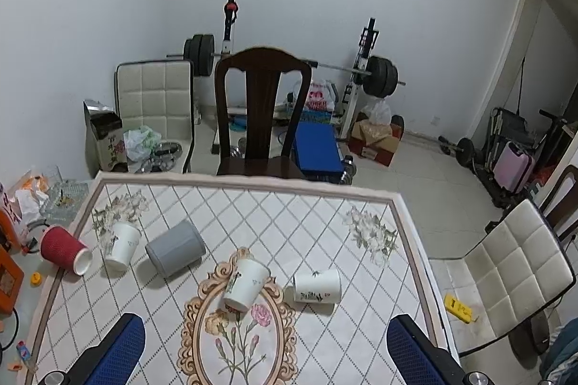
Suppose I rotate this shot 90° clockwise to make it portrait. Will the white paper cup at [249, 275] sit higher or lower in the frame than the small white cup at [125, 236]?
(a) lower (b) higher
(a)
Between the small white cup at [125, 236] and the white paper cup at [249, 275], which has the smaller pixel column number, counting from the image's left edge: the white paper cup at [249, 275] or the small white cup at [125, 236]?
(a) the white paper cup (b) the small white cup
(b)
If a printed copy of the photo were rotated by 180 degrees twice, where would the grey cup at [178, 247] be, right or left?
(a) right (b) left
(b)
